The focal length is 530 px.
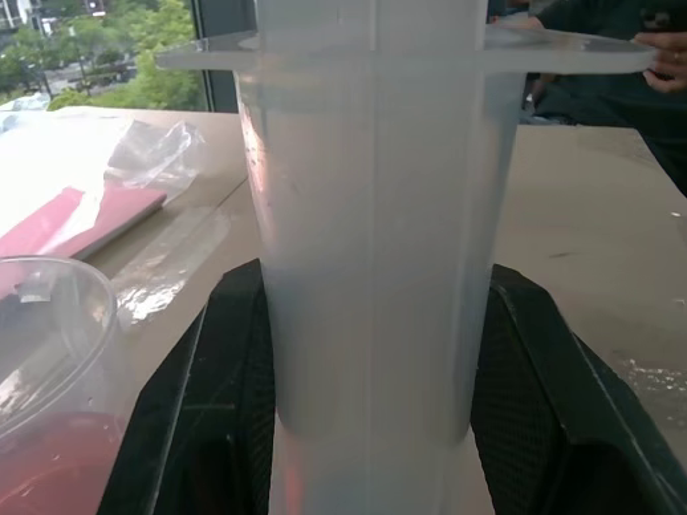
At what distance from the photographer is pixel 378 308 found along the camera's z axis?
0.236 feet

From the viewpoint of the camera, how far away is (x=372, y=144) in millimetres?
64

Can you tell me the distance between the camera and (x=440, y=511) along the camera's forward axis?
93 mm

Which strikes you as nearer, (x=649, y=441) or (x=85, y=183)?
(x=649, y=441)

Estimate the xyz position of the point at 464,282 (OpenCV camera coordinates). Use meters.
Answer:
(0.016, 0.003, 0.071)

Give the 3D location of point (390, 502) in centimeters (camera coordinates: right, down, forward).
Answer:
(0.8, 4.2, 9.0)

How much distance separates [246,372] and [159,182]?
1.443 ft

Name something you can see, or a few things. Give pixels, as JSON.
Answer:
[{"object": "seated person", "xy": [674, 28]}]

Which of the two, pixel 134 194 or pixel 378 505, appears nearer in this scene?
pixel 378 505

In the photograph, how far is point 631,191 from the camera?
427 millimetres

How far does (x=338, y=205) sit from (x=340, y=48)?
0.76 inches

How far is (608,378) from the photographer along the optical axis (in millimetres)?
64

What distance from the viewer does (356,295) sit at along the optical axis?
0.071m

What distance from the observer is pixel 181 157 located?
50.0 cm

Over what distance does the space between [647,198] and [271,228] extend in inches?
16.76

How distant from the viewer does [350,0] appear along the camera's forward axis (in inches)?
2.38

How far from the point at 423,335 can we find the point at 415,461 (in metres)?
0.025

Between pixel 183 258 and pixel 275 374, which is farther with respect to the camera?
pixel 183 258
